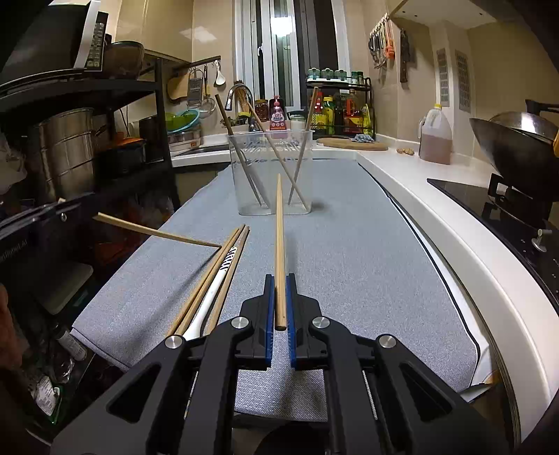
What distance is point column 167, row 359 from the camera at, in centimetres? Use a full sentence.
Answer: The estimated depth of point column 167, row 359 from the camera is 5.2 cm.
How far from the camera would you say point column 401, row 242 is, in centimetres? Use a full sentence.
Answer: The range from the camera to point column 401, row 242 is 29.6 cm.
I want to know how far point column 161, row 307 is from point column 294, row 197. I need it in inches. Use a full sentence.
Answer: Point column 161, row 307 and point column 294, row 197 sit about 11.4 in from each other.
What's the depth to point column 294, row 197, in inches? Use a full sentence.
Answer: From the viewpoint of this photo, point column 294, row 197 is 15.6 in away.
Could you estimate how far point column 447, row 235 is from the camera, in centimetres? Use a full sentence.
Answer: Looking through the camera, point column 447, row 235 is about 22.4 cm away.
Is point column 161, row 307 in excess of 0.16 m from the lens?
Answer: Yes.
